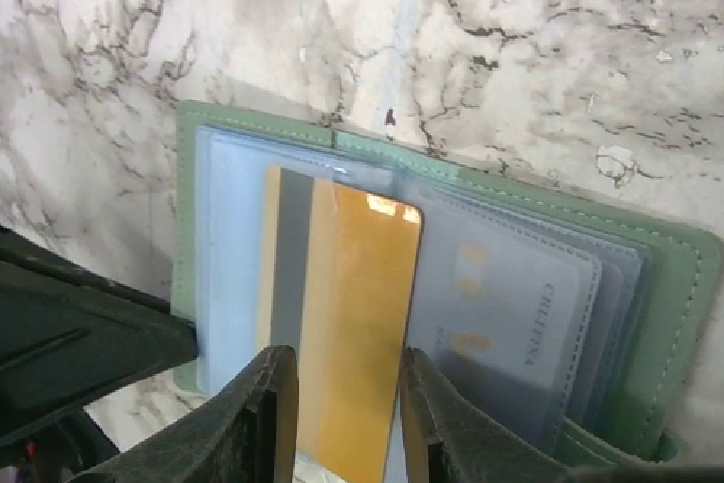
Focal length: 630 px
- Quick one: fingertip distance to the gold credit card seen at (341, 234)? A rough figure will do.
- That's about 4 cm.
